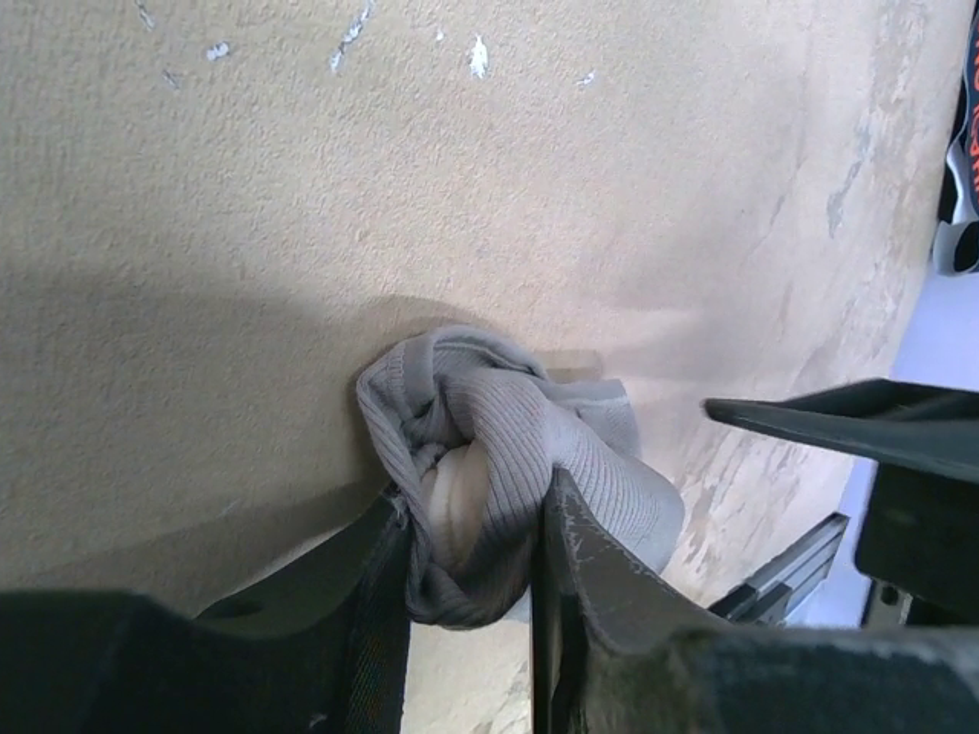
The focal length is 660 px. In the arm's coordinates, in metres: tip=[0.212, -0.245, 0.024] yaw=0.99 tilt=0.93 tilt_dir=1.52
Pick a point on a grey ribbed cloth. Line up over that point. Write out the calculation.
Grey ribbed cloth: at (459, 389)
Going straight down, the gripper lands at: (429, 453)
Gap right in the picture ≈ -0.004 m
Gap up in the picture ≈ 0.024 m
Picture right, in the arm's axes = (cos(yaw), sin(yaw)) = (cos(0.99), sin(0.99)) = (0.549, 0.836)
Picture up, in the arm's axes = (-sin(yaw), cos(yaw)) = (-0.836, 0.549)
Move = gap right * picture right + gap up * picture up = -0.004 * (0.549, 0.836) + 0.024 * (-0.836, 0.549) = (-0.022, 0.010) m
New position = tip + move = (0.212, -0.245) + (-0.022, 0.010) = (0.190, -0.235) m
Distance to move = sqrt((-0.022)^2 + 0.010^2) = 0.024 m
Lined up before the move (within 0.02 m)? 0.024 >= 0.02, so no
